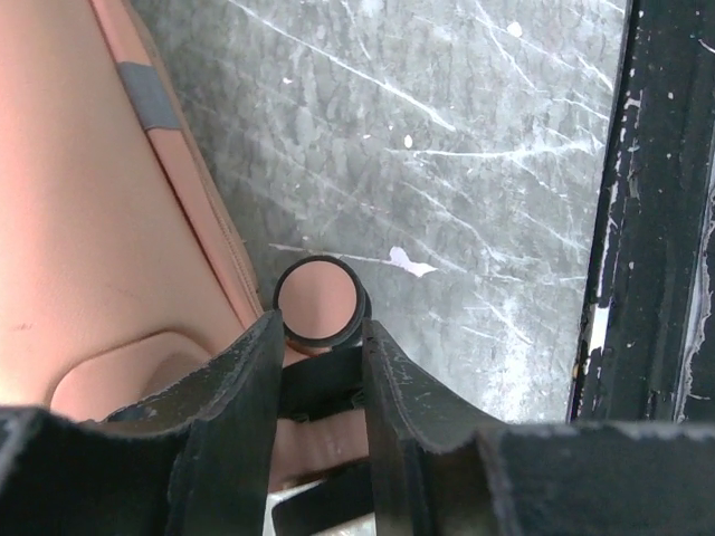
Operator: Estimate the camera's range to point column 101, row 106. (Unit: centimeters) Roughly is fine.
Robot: 19 centimeters, roughly.
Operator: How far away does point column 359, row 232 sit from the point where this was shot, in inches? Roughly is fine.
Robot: Point column 359, row 232 sits about 13 inches away.
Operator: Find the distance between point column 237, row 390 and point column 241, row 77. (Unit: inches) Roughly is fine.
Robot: I'd say 12 inches.
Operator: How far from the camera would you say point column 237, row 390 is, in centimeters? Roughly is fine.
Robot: About 9 centimeters.
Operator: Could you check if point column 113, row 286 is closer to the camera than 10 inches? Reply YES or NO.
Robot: YES.
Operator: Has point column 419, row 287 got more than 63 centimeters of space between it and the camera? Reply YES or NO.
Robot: NO.
